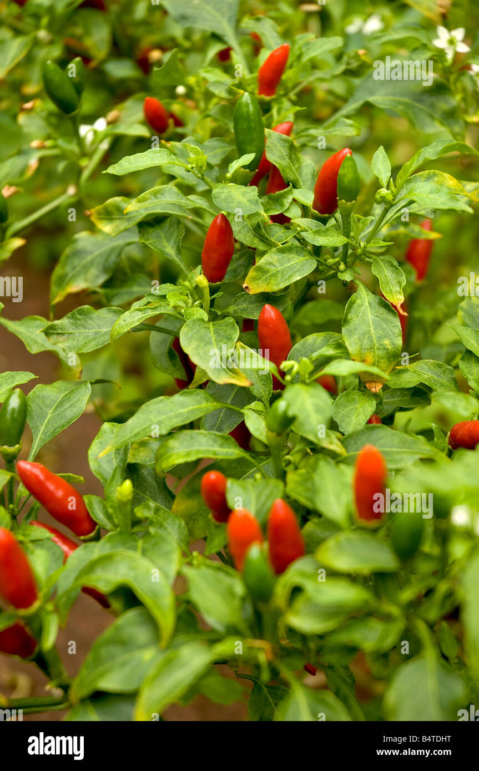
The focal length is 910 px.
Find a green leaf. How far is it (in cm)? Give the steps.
Pixel: (54, 409)
Endpoints: (29, 460), (78, 383)
Apparent span = sqrt((78 - 29)^2 + (460 - 383)^2) = 91 px
Actual span ≈ 3.3 cm
Depth = focal length * actual span / apparent span = 910 * 3.3 / 91 = 33.0 cm
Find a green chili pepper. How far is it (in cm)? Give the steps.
Pixel: (249, 128)
Endpoints: (245, 91), (253, 170)
Apparent span = sqrt((253 - 245)^2 + (170 - 91)^2) = 79 px
Actual span ≈ 2.7 cm
Depth = focal length * actual span / apparent span = 910 * 2.7 / 79 = 31.1 cm
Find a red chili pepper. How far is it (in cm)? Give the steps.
Pixel: (274, 337)
Endpoints: (269, 305), (281, 389)
Apparent span = sqrt((281 - 269)^2 + (389 - 305)^2) = 85 px
Actual span ≈ 2.8 cm
Depth = focal length * actual span / apparent span = 910 * 2.8 / 85 = 30.0 cm
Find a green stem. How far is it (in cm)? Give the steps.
Pixel: (38, 214)
Endpoints: (6, 234), (70, 194)
Apparent span = sqrt((70 - 6)^2 + (234 - 194)^2) = 75 px
Actual span ≈ 3.5 cm
Depth = focal length * actual span / apparent span = 910 * 3.5 / 75 = 42.5 cm
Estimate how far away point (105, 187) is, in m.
0.564
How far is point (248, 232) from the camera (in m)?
0.314
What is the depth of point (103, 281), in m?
0.387
